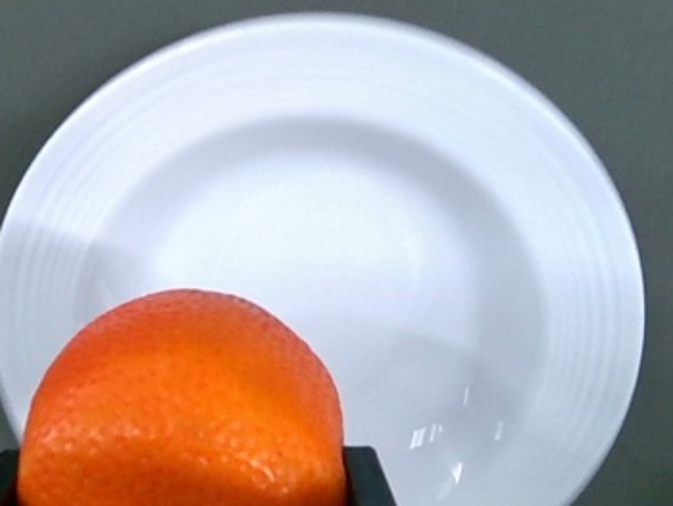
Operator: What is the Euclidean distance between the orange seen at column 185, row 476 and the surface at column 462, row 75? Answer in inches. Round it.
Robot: 6 inches.
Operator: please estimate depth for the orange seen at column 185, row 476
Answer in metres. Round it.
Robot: 0.13 metres.
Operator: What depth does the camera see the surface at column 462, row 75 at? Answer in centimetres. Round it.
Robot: 23 centimetres.
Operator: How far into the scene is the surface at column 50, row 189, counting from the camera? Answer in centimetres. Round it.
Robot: 23 centimetres.
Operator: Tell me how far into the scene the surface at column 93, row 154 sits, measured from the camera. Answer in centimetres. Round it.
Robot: 23 centimetres.
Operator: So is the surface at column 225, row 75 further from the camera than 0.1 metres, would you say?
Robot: Yep.
